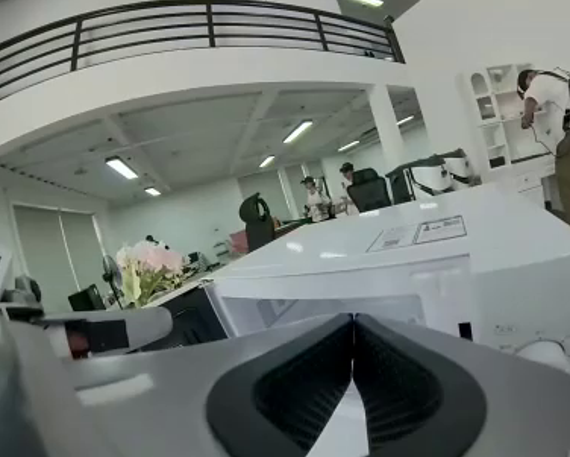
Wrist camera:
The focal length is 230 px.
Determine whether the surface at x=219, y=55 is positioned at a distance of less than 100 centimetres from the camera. no
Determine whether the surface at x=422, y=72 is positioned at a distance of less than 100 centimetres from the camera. no
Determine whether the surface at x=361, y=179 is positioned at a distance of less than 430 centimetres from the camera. yes
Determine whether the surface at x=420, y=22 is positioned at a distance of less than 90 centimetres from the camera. no
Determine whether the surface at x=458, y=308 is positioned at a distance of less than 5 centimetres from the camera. no
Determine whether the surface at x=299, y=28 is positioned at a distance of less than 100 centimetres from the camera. no
